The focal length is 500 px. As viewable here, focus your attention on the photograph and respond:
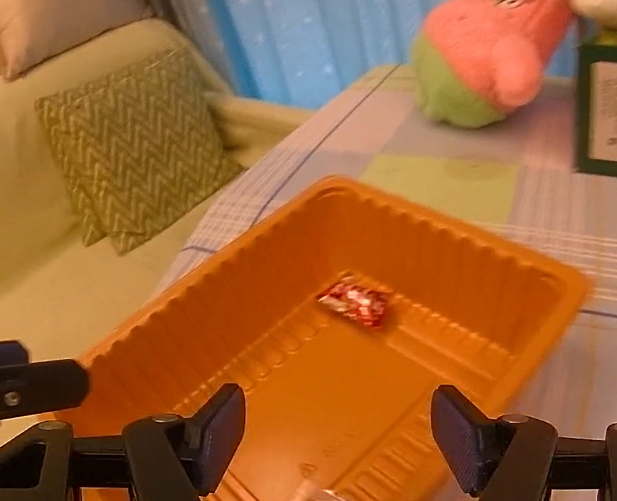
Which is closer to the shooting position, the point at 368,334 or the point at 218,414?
the point at 218,414

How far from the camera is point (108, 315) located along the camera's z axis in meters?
0.969

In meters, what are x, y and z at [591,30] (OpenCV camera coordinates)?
(0.249, -0.200, 0.376)

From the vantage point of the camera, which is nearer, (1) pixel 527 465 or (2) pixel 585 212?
(1) pixel 527 465

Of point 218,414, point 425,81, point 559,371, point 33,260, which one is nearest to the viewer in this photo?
point 218,414

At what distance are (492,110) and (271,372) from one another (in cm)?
34.6

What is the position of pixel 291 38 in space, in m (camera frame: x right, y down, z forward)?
(-0.048, -0.528, 1.196)

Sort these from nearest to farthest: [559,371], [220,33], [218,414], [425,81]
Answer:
[218,414]
[559,371]
[425,81]
[220,33]

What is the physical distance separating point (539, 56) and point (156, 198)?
3.017ft

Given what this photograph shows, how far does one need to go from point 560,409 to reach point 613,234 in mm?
171

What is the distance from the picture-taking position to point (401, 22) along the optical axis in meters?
0.914

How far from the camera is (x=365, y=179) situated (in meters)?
0.495

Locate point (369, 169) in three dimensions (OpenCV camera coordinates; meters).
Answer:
(0.060, -0.081, 0.508)

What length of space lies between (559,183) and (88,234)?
42.83 inches

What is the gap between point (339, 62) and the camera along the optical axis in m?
1.148

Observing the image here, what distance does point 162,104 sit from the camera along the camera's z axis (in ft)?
3.733

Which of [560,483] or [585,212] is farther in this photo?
[585,212]

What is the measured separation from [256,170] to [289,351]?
0.858 ft

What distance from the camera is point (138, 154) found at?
3.659ft

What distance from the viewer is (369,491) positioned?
0.257m

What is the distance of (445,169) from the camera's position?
0.479m

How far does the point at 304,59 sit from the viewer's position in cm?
122.3

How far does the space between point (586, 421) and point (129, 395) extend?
0.284 meters
